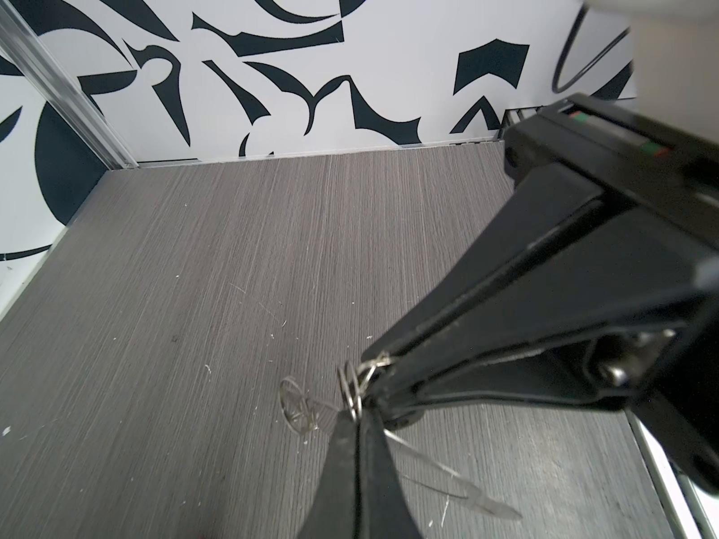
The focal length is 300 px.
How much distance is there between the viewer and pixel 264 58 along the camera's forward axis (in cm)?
44.3

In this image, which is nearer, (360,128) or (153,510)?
(153,510)

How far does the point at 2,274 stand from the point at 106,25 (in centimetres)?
36.6

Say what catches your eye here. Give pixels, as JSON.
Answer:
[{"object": "keyring", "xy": [352, 390]}]

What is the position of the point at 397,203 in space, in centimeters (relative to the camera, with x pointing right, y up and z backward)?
(5.3, 8.8, -42.1)

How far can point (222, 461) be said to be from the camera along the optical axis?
278 millimetres

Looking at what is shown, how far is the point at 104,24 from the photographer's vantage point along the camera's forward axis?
41.6 cm

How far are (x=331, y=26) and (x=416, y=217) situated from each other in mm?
277

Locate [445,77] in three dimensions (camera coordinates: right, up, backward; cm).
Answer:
(13.2, 27.7, -45.4)

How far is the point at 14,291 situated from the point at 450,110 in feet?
2.355

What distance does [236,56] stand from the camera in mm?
443

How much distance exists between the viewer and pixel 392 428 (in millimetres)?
97

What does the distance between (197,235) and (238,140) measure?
0.221m

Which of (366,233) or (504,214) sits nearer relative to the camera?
(504,214)

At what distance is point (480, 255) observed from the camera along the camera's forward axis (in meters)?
0.084

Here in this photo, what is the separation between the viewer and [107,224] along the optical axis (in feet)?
1.529

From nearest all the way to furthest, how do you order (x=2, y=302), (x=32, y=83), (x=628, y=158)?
(x=628, y=158) < (x=2, y=302) < (x=32, y=83)

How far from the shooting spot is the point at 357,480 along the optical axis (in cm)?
7.2
